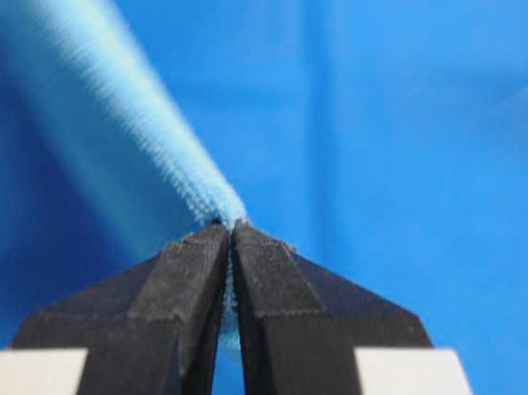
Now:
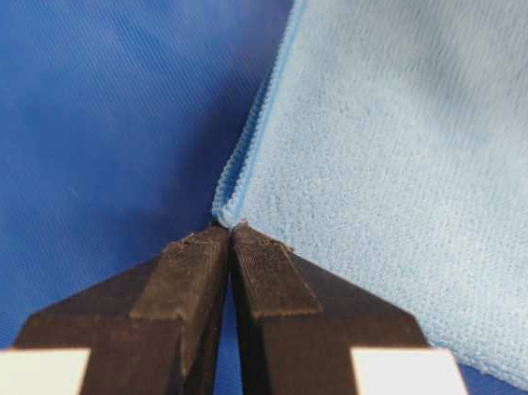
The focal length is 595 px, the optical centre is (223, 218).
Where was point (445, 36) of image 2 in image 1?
out of view
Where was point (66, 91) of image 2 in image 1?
out of view
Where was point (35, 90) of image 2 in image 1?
out of view
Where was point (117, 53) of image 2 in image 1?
out of view
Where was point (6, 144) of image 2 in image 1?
out of view
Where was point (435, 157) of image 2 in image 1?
out of view
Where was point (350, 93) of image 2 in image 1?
out of view
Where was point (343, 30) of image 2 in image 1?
out of view
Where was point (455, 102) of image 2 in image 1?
out of view
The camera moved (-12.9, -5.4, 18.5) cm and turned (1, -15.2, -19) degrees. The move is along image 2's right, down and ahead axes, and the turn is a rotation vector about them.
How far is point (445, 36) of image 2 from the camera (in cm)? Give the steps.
Same point in image 1: out of view, so can't triangulate
Depth ≈ 18.4 cm
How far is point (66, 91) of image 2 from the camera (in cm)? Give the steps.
Same point in image 1: out of view, so can't triangulate
Depth ≈ 20.9 cm
